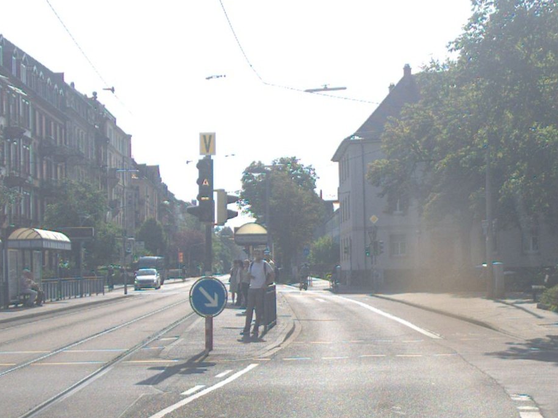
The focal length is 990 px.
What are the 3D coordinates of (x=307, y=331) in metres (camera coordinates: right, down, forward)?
(0.69, 2.80, 23.69)

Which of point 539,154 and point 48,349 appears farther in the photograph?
point 539,154

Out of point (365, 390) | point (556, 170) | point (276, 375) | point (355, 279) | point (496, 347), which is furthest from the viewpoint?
point (355, 279)

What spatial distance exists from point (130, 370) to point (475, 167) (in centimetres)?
3389

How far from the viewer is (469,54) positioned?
25.1 metres

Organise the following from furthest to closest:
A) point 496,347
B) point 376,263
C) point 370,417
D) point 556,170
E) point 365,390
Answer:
point 376,263, point 556,170, point 496,347, point 365,390, point 370,417

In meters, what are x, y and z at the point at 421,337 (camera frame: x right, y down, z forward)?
(3.17, 2.73, 21.95)

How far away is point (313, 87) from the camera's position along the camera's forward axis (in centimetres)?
3991

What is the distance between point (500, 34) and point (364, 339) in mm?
9193

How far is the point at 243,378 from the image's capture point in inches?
539

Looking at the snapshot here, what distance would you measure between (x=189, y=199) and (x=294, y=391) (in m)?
6.47

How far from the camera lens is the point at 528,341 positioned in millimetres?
20407

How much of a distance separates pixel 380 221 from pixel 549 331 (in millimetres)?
50322

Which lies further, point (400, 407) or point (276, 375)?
point (276, 375)

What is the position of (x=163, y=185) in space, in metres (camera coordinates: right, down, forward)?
(-2.04, -0.40, 17.80)

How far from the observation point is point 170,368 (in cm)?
1507

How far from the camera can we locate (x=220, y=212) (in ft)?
58.9

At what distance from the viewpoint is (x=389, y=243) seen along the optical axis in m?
72.4

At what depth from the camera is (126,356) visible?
17232mm

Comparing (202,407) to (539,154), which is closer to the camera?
(202,407)

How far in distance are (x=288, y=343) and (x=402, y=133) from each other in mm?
49296

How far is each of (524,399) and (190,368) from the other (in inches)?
220

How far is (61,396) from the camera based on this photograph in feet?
40.0
